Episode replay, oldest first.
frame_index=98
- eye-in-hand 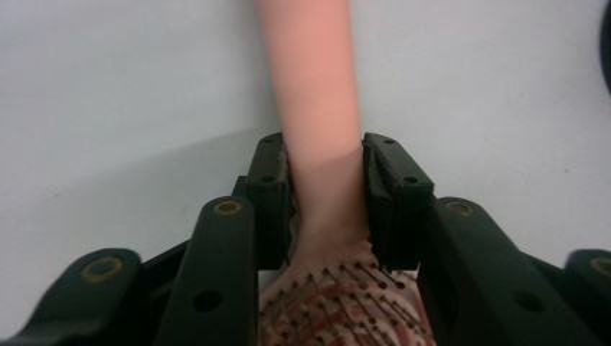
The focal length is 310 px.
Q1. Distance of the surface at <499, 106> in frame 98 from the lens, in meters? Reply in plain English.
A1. The camera sees the surface at <499, 106> in frame 98 at a depth of 0.120 m.

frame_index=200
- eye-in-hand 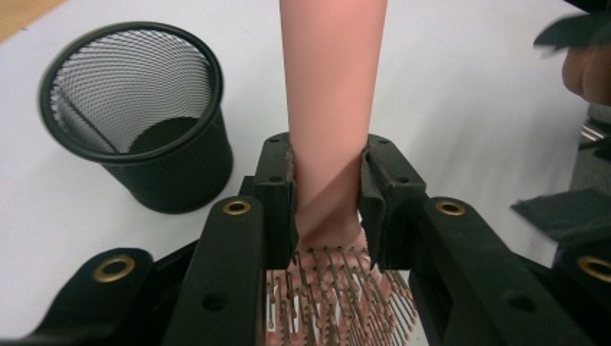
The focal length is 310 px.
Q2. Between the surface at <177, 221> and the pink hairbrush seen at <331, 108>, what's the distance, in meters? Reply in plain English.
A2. In the real scene, the surface at <177, 221> and the pink hairbrush seen at <331, 108> are separated by 0.191 m, point to point.

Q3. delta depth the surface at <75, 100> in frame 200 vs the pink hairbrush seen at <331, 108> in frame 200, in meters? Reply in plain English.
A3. The depth gap between the pink hairbrush seen at <331, 108> in frame 200 and the farther surface at <75, 100> in frame 200 is 0.093 m.

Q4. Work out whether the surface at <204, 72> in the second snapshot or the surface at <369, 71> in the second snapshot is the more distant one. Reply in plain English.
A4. From the camera's viewpoint, the farther of the surface at <204, 72> in the second snapshot and the surface at <369, 71> in the second snapshot is the surface at <204, 72> in the second snapshot.

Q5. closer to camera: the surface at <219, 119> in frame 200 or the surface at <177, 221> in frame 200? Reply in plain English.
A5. Between the surface at <219, 119> in frame 200 and the surface at <177, 221> in frame 200, the lens is nearest to the surface at <219, 119> in frame 200.

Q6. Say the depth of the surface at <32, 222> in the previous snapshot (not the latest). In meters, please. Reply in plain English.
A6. The distance from the camera to the surface at <32, 222> in the previous snapshot (not the latest) is 0.100 m.

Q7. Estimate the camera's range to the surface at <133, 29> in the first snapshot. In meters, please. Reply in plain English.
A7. As far as I can tell, the surface at <133, 29> in the first snapshot is 0.104 m from the camera.

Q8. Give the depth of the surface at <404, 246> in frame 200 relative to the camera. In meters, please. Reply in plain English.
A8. The range from the camera to the surface at <404, 246> in frame 200 is 0.082 m.

